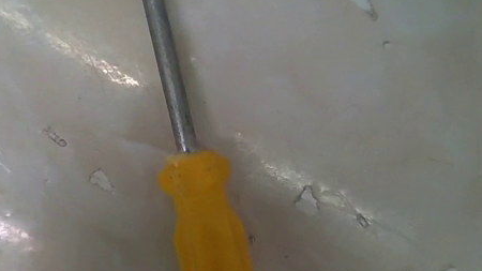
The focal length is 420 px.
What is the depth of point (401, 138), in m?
0.111
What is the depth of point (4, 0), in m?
0.105
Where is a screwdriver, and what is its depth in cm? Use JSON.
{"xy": [211, 242], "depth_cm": 10.0}
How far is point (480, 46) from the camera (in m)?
0.107
